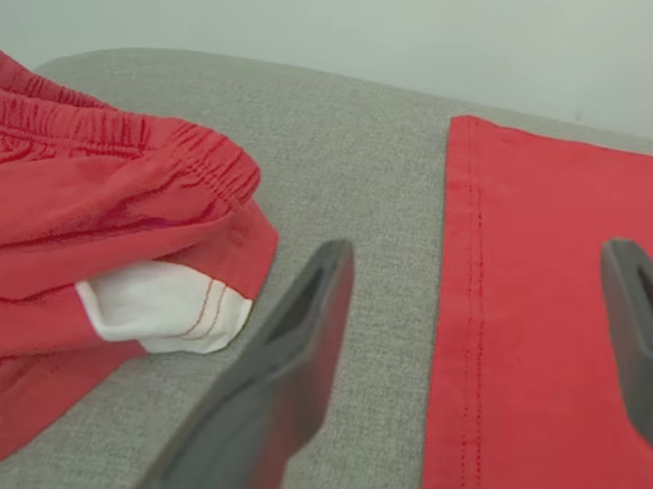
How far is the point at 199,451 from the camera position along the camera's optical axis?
75mm

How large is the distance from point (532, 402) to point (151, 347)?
0.415 feet

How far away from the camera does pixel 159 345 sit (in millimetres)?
221

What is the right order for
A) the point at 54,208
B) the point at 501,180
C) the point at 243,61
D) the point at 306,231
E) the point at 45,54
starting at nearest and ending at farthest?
the point at 54,208
the point at 306,231
the point at 501,180
the point at 243,61
the point at 45,54

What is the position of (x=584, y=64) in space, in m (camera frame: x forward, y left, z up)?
(0.529, -0.233, 0.165)

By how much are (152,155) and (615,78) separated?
467 mm

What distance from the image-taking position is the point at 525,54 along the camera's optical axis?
1.761ft

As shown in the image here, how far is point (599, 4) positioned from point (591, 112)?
10.5cm

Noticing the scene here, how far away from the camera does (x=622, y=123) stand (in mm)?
552

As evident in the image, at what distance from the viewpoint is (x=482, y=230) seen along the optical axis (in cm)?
27.3

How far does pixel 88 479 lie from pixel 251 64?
1.006 feet

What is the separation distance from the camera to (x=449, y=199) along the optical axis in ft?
0.952

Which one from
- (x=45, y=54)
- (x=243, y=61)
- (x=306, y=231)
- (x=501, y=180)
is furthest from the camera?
(x=45, y=54)

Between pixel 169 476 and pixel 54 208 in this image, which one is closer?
pixel 169 476

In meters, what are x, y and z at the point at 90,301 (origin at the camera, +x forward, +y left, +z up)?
(0.206, 0.069, -0.016)

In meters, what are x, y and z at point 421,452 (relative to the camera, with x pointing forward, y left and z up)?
(0.197, -0.029, -0.065)

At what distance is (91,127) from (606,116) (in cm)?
47.8

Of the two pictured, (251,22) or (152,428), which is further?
(251,22)

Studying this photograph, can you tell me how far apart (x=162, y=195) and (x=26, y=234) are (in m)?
0.038

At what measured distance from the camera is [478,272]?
0.251 meters

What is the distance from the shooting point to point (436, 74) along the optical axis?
0.570 metres

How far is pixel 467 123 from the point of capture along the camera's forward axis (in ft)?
1.149

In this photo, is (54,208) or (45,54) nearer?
(54,208)
